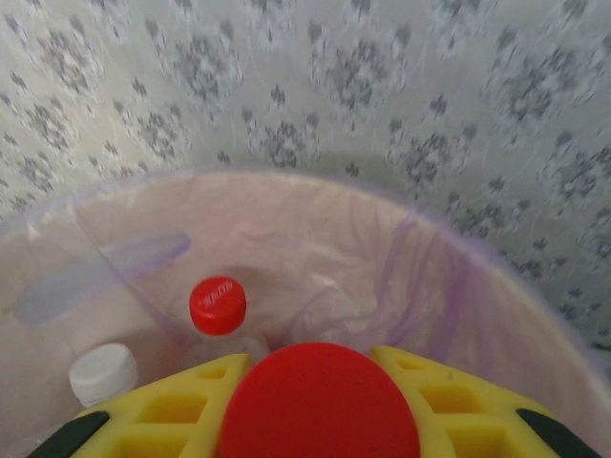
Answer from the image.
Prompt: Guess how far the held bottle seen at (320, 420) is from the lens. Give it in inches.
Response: Roughly 2.3 in from the viewpoint.

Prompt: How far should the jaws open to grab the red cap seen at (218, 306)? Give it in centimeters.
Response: Something like 2.9 cm.

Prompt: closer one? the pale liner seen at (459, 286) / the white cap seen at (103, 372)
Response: The pale liner is nearer.

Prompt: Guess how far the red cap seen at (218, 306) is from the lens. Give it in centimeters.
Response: The camera is 19.4 cm from the red cap seen at (218, 306).

